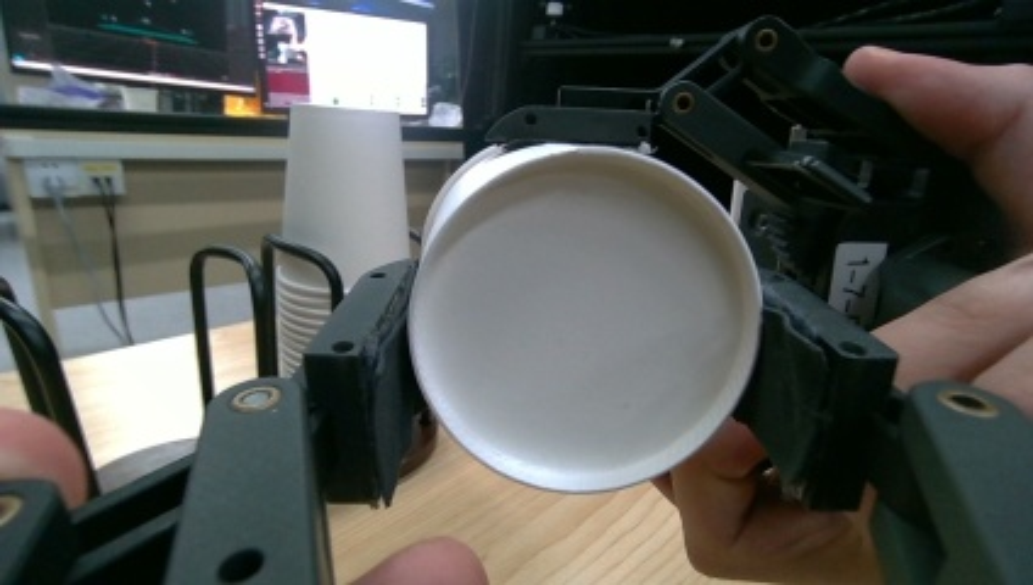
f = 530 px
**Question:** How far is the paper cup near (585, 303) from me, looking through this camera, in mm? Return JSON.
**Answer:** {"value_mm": 90}

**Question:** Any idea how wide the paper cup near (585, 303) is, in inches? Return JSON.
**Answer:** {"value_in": 2.3}

